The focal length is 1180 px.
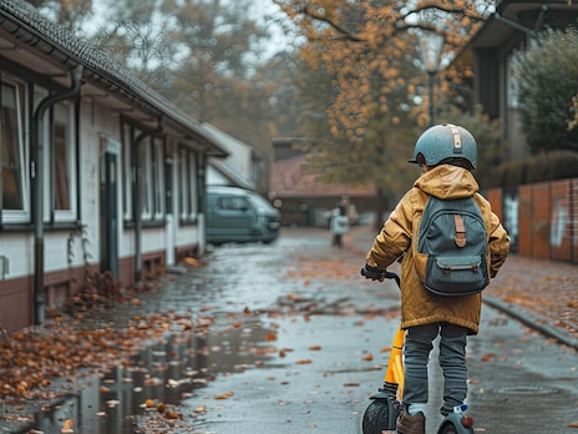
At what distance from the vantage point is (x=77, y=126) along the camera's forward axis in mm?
17405

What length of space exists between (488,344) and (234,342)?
2820mm

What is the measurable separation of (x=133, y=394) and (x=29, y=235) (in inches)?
217

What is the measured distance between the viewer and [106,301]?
17649 millimetres

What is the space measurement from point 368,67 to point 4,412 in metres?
23.0

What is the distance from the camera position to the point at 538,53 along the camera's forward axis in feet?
91.1

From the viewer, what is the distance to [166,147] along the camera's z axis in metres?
27.5

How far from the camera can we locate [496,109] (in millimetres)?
41199

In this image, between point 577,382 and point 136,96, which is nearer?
point 577,382

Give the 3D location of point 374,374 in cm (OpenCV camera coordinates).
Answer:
(74, 137, 1025)

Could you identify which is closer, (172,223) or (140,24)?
(140,24)

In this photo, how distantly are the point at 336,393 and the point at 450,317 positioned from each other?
3.20 meters

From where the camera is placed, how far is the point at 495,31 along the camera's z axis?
35429 millimetres

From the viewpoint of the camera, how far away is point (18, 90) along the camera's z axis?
565 inches

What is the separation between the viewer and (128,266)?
21440mm

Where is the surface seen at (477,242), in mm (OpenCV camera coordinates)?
(977, 132, 6087)

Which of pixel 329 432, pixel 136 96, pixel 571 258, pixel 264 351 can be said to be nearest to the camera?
pixel 329 432

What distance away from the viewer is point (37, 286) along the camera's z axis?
47.3ft

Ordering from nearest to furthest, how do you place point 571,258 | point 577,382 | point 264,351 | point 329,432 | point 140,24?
point 329,432
point 577,382
point 264,351
point 140,24
point 571,258

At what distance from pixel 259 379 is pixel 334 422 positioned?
2.32 metres

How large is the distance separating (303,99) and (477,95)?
7927mm

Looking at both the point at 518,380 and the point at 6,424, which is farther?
the point at 518,380

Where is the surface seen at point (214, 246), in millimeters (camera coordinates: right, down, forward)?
(-2878, 1138, 45913)
